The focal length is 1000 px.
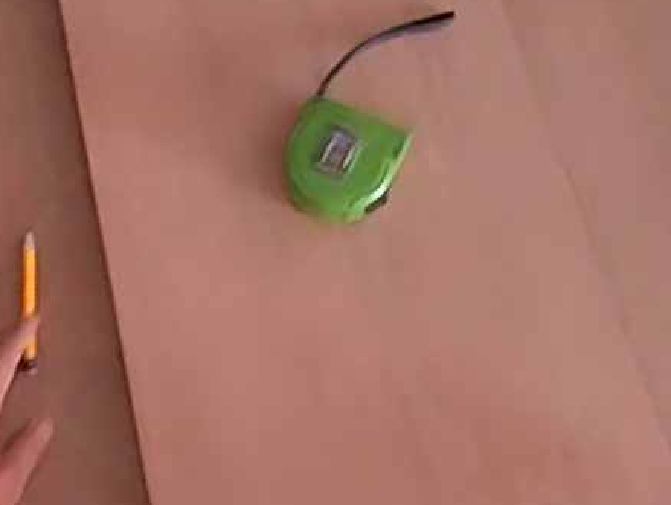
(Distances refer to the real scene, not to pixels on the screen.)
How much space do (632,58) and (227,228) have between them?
31.8cm

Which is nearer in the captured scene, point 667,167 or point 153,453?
point 153,453

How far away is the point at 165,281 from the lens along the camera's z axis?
0.67 metres

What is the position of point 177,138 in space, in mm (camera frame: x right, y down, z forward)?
(-110, -79, 693)

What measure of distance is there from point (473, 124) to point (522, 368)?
0.577 feet

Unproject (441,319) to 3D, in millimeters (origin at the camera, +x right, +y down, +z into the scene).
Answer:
(69, 44, 660)

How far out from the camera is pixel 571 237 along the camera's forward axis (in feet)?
2.26

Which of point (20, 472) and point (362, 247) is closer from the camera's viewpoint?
point (20, 472)

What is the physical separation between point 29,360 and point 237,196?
0.577 feet

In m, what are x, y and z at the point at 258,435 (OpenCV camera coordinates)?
(-0.050, 0.118, 0.644)

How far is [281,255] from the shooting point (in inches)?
26.53

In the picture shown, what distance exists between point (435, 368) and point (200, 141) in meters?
0.22

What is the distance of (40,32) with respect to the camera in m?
0.71

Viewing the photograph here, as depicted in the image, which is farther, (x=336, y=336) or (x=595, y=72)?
(x=595, y=72)

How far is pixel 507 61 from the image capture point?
72.3 cm

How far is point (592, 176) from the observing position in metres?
0.70

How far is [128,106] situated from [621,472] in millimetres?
405

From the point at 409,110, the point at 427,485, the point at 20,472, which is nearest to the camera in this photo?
the point at 20,472

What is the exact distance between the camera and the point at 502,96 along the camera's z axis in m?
0.72

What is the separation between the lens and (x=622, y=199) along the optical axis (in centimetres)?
70.0

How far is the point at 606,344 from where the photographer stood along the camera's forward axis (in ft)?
2.16

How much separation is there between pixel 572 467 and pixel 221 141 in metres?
0.32

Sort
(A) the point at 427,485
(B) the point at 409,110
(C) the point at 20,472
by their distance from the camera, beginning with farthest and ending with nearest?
1. (B) the point at 409,110
2. (A) the point at 427,485
3. (C) the point at 20,472
